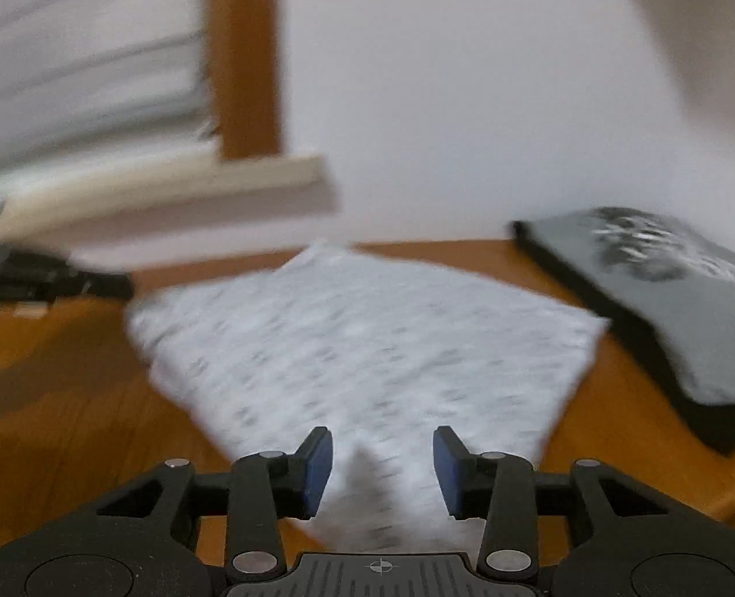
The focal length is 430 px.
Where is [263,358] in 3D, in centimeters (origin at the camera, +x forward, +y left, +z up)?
(26.4, 6.5, -3.7)

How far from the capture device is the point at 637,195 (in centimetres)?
52.2

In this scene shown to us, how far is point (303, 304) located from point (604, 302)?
26.5 cm

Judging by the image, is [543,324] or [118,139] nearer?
[543,324]

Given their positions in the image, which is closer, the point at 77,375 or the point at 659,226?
the point at 77,375

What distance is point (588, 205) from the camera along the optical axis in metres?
0.52

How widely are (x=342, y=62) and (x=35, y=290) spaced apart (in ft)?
1.22

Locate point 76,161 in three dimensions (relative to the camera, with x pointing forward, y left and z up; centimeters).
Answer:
(50.0, 42.0, 20.8)

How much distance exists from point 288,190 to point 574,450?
394 mm

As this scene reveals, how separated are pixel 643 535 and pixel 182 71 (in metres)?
0.60

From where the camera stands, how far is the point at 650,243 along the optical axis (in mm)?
391

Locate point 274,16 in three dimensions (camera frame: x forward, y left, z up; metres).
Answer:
(0.379, 0.100, 0.300)

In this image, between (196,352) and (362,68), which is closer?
(196,352)

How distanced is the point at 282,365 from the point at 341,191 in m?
0.28

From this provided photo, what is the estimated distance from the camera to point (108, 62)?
0.43m

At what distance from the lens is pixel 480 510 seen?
0.09 metres

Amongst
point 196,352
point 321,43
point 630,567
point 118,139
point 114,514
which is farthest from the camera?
point 118,139

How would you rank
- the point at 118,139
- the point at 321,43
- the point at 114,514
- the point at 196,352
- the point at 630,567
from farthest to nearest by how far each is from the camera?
1. the point at 118,139
2. the point at 321,43
3. the point at 196,352
4. the point at 114,514
5. the point at 630,567

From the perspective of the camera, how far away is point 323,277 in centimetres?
36.7

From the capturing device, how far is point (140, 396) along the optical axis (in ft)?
0.92

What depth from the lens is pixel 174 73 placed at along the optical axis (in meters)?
0.46

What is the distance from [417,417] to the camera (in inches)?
8.49

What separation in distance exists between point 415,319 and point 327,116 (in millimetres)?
272
